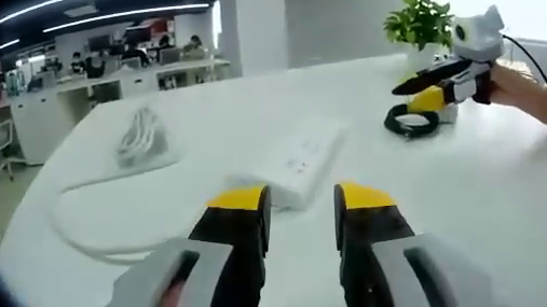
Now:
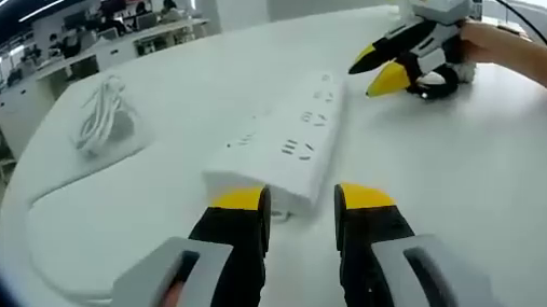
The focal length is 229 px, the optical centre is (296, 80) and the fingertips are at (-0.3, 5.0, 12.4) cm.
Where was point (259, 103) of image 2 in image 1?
[274, 139]
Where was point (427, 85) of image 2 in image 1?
[411, 126]
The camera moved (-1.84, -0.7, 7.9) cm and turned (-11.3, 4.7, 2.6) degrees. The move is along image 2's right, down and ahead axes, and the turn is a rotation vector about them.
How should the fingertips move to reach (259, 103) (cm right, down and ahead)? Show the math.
Match in image 1: (274, 139)
Lens distortion: too large to triangulate
Depth by eye ≈ 30.8 cm
Right of the camera = (x - centre x) · depth / focal length = (259 - 296) · 30.8 / 229 = -5.0 cm
Down from the camera = (y - centre y) · depth / focal length = (103 - 80) · 30.8 / 229 = 3.1 cm
Offset = (right, down, depth) - fingertips = (-5.0, 3.1, 30.8) - (-0.3, 5.0, 12.4) = (-4.7, -1.9, 18.4) cm
Between the fingers? no
